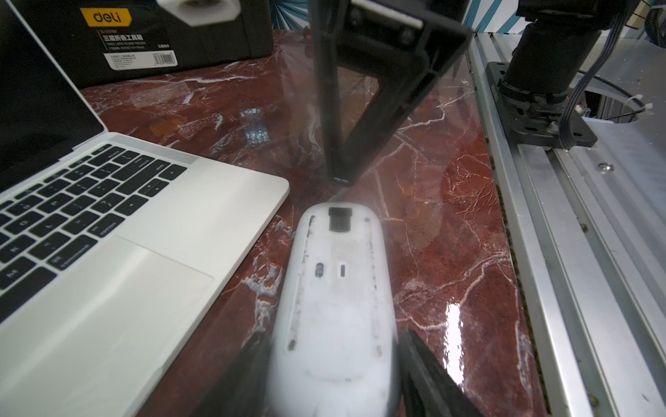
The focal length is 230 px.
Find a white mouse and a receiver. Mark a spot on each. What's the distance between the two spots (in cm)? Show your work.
White mouse: at (331, 307), depth ≈ 9.9 cm
Receiver: at (340, 219), depth ≈ 14.0 cm
Offset across the image ≈ 3.3 cm
Depth offset = 14.0 - 9.9 = 4.1 cm
Total distance = sqrt(offset across the image^2 + depth offset^2) = sqrt(3.3^2 + 4.1^2) = 5.3 cm
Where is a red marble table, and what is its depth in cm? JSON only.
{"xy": [450, 234], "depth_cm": 16.0}
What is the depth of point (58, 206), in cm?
17.0
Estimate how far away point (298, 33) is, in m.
0.523
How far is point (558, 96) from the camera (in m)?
0.246
